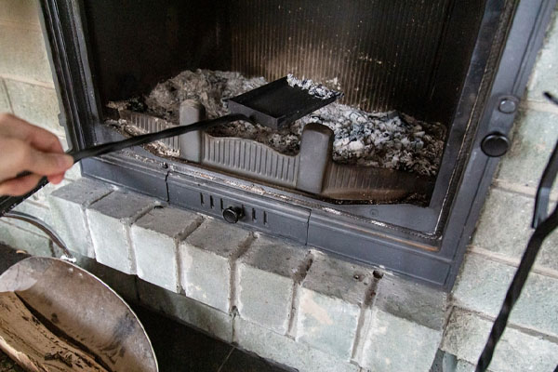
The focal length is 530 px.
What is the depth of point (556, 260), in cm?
62.5
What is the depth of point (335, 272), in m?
0.710
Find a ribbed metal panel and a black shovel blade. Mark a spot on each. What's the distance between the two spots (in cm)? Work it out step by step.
Ribbed metal panel: pixel (372, 183), depth ≈ 69.3 cm
Black shovel blade: pixel (278, 103), depth ≈ 76.1 cm
Offset in the image plane ≈ 16.7 cm
Depth offset = 76.1 - 69.3 = 6.8 cm
Distance = √(offset in the image plane² + depth offset²) = √(16.7² + 6.8²) = 18.0 cm
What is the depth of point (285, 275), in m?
0.700
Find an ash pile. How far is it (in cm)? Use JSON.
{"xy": [342, 120], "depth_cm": 83.5}
